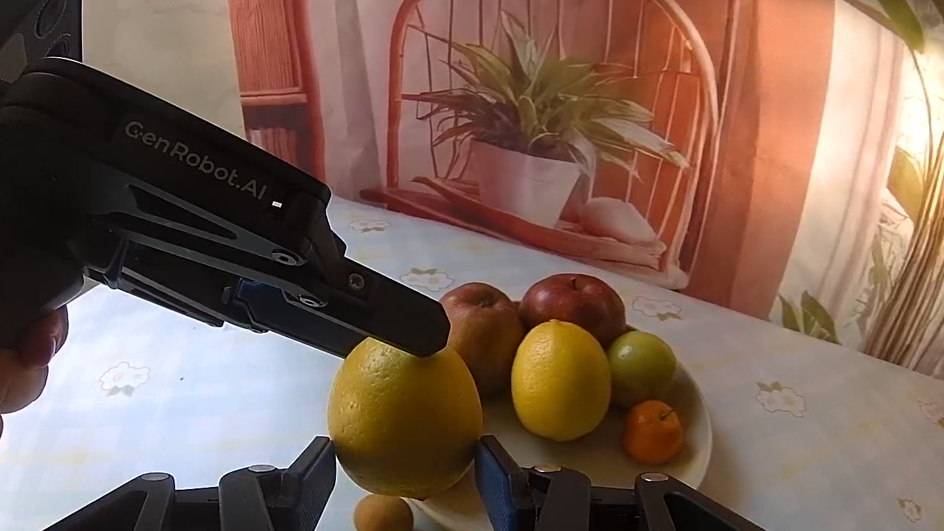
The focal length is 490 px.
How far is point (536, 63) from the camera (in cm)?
46.1
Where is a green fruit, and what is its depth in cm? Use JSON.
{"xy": [644, 362], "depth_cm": 25.3}
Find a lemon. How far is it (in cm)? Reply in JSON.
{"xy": [560, 371], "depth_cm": 23.3}
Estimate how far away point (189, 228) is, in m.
0.10
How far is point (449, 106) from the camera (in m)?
0.55
